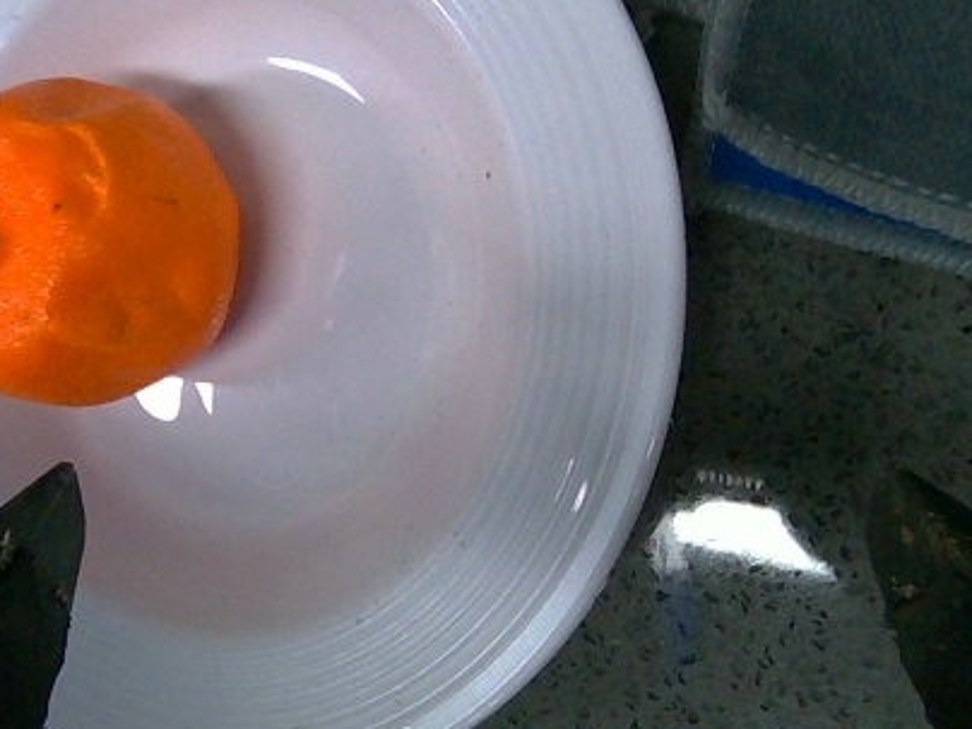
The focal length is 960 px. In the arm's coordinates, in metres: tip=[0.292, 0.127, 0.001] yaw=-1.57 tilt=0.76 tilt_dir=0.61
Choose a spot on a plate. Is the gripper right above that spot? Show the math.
Plate: at (569, 167)
Where the gripper would land: (617, 437)
Gap right in the picture ≈ -0.009 m
Gap up in the picture ≈ 0.047 m
Picture right, in the arm's axes = (cos(yaw), sin(yaw)) = (cos(-1.57), sin(-1.57)) = (0.001, -1.000)
Picture up, in the arm's axes = (-sin(yaw), cos(yaw)) = (1.000, 0.001)
Move = gap right × picture right + gap up × picture up = -0.009 × (0.001, -1.000) + 0.047 × (1.000, 0.001) = (0.047, 0.009) m
Goal = tip + move = (0.292, 0.127) + (0.047, 0.009) = (0.339, 0.136) m
Distance to move = √(0.047² + 0.009²) = 0.048 m
Lined up (within 0.02 m)? 0.048 ≥ 0.02, so no
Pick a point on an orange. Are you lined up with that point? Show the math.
Orange: at (70, 246)
Where the gripper would land: (617, 437)
Gap right in the picture ≈ -0.100 m
Gap up in the picture ≈ 0.032 m
Picture right, in the arm's axes = (cos(yaw), sin(yaw)) = (cos(-1.57), sin(-1.57)) = (0.001, -1.000)
Picture up, in the arm's axes = (-sin(yaw), cos(yaw)) = (1.000, 0.001)
Move = gap right × picture right + gap up × picture up = -0.100 × (0.001, -1.000) + 0.032 × (1.000, 0.001) = (0.032, 0.100) m
Goal = tip + move = (0.292, 0.127) + (0.032, 0.100) = (0.324, 0.227) m
Distance to move = √(0.032² + 0.100²) = 0.105 m
Lined up (within 0.02 m)? 0.105 ≥ 0.02, so no
